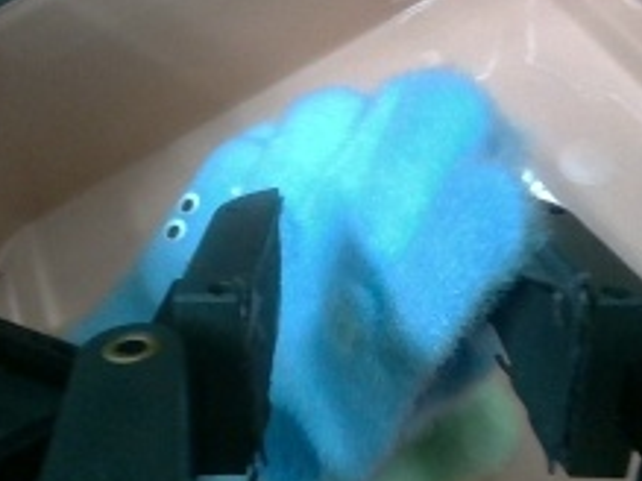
Which of these two is further from the camera: the spot at pixel (537, 335), the spot at pixel (101, 206)? Answer: The spot at pixel (101, 206)
between the spot at pixel (596, 327) and the spot at pixel (329, 24) which is further from camera Answer: The spot at pixel (329, 24)
From the camera's point of view, is the spot at pixel (388, 239) or the spot at pixel (7, 303) farther away? Answer: The spot at pixel (7, 303)
